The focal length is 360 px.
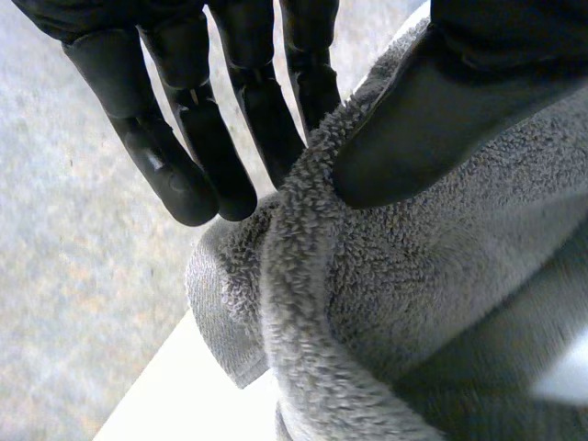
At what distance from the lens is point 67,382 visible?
1.981 ft

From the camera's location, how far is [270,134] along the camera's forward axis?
0.140m

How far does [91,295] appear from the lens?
2.017 ft

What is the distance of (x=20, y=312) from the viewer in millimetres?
574

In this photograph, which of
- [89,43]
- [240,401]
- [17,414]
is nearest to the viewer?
[89,43]

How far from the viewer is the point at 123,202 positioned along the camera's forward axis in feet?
2.072

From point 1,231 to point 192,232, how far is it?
0.293 meters

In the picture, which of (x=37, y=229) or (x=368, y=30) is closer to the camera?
(x=37, y=229)

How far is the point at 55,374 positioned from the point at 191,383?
0.304 m

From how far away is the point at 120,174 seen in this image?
24.75 inches

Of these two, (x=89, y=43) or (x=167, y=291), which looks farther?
(x=167, y=291)

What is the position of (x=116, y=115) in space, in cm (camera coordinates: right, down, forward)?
(-5.5, -3.3, 11.0)

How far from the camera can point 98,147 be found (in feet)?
2.009

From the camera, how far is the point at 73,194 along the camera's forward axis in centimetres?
59.9

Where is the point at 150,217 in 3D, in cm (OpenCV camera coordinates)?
(-26.2, -1.1, 65.1)

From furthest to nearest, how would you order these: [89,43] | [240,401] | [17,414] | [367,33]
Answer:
[367,33] → [17,414] → [240,401] → [89,43]

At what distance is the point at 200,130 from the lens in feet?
0.422

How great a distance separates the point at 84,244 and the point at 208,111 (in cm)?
58.5

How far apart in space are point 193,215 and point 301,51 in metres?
0.075

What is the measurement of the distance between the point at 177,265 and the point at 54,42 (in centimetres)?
42.0

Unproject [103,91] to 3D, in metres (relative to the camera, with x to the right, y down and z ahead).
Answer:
(-0.055, -0.038, 0.104)

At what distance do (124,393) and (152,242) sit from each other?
0.904ft

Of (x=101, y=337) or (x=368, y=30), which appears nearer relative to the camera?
(x=101, y=337)
